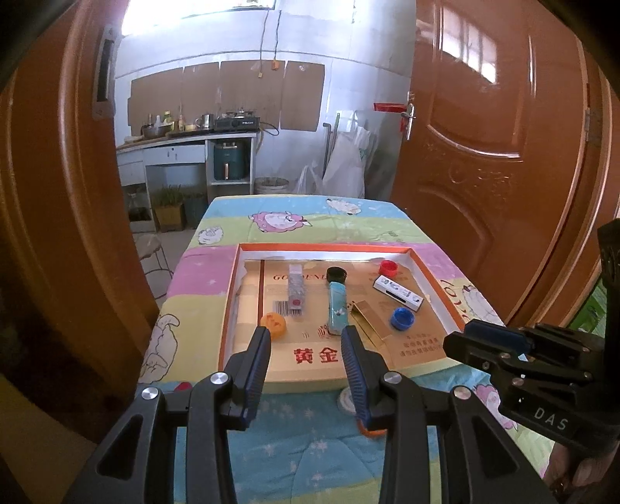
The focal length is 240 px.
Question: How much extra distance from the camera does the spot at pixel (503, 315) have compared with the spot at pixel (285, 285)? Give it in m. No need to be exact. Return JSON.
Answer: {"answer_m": 0.2}

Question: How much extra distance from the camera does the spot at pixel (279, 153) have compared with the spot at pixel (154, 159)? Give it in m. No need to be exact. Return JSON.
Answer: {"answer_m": 0.6}

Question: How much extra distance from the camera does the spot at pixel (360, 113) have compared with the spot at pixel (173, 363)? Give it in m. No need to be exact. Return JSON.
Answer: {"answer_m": 1.6}

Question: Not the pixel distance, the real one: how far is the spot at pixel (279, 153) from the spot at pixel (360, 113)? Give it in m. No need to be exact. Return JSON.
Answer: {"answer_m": 0.8}

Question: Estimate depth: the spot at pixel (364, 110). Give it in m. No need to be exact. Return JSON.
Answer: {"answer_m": 1.8}

